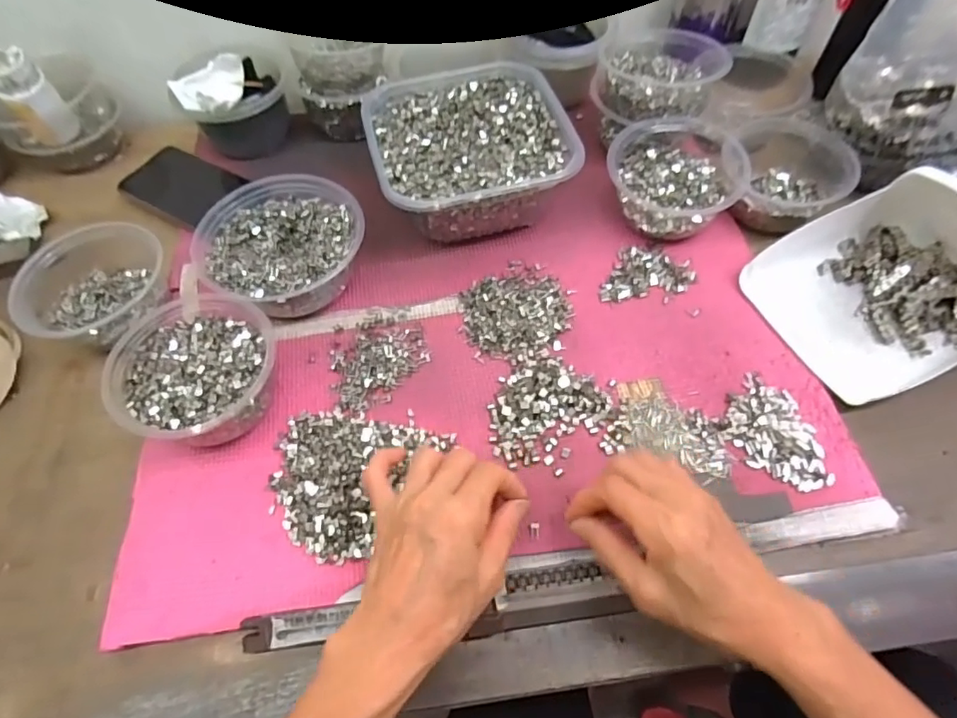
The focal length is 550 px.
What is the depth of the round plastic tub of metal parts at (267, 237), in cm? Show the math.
Endpoints: (191, 245), (361, 245)
True size ~ 14.8 cm
Size in pixels = 361 - 191 = 170 px
Distance from the camera = focal length * true size / size in pixels = 550 * 14.8 / 170 = 47.9 cm
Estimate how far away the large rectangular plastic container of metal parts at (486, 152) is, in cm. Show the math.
Endpoints: (374, 171), (576, 129)
True size ~ 19.4 cm
Size in pixels = sqrt((576 - 374)**2 + (171 - 129)**2) = 206 px
Distance from the camera = focal length * true size / size in pixels = 550 * 19.4 / 206 = 51.8 cm
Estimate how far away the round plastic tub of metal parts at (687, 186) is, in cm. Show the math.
Endpoints: (608, 174), (751, 174)
True size ~ 13.1 cm
Size in pixels = 751 - 608 = 143 px
Distance from the camera = focal length * true size / size in pixels = 550 * 13.1 / 143 = 50.4 cm
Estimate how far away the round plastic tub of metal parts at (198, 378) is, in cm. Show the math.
Endpoints: (102, 371), (274, 371)
True size ~ 12.9 cm
Size in pixels = 274 - 102 = 172 px
Distance from the camera = focal length * true size / size in pixels = 550 * 12.9 / 172 = 41.2 cm
